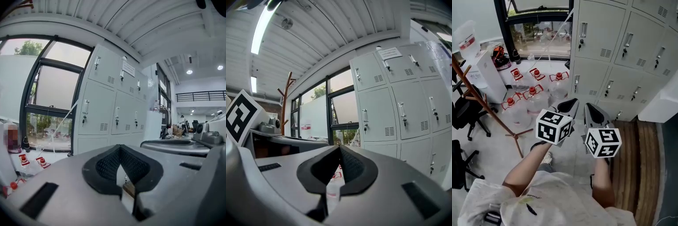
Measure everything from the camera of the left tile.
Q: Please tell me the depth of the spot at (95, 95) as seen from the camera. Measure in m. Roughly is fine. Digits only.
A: 0.54
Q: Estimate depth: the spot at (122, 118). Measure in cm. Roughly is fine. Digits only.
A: 69
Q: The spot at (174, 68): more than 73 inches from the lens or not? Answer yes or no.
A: yes
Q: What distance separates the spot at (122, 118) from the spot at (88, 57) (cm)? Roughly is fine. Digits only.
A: 137
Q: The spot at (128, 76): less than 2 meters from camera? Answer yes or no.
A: yes
